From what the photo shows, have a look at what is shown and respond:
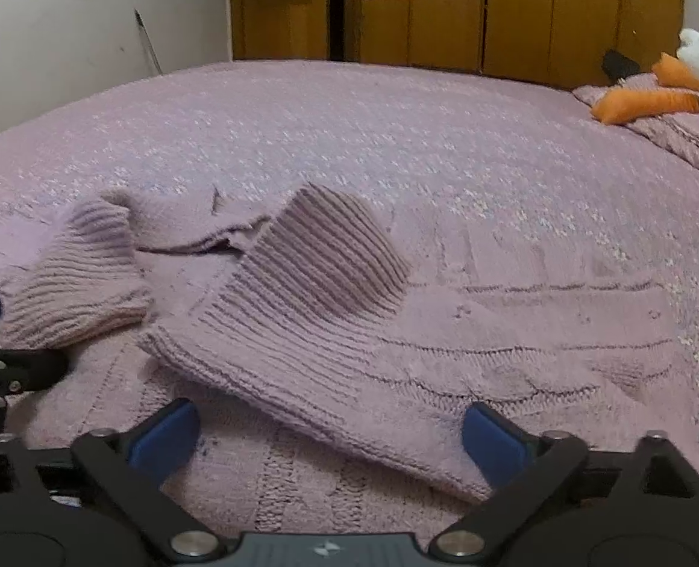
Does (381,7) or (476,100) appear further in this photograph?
(381,7)

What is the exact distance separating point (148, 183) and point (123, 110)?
1.597 feet

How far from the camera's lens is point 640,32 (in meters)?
2.169

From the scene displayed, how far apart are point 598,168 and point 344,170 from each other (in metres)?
0.354

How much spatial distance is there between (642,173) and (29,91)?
8.988 feet

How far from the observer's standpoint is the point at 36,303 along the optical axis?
0.479ft

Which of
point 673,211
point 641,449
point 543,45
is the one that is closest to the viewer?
point 641,449

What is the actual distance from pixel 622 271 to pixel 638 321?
0.068 meters

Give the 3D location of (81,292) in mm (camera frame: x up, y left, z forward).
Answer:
(-2, 105, 155)

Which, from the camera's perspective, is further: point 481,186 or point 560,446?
point 481,186

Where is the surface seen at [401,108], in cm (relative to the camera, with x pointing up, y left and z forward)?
(31.4, -9.4, 75.9)

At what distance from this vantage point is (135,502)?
0.202ft

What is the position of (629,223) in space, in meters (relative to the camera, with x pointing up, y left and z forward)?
(0.065, -0.281, 0.388)

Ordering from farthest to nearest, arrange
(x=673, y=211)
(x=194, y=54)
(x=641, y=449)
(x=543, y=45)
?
(x=194, y=54)
(x=543, y=45)
(x=673, y=211)
(x=641, y=449)

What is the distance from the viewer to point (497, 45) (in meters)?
2.493

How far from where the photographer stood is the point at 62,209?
0.383 metres

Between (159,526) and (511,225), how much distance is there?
359 mm

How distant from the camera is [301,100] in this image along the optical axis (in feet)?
2.603

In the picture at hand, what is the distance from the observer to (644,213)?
417 millimetres

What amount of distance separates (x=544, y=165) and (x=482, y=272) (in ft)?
0.995

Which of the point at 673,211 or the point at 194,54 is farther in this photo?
the point at 194,54

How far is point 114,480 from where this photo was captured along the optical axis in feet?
0.218

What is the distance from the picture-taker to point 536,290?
0.280 m
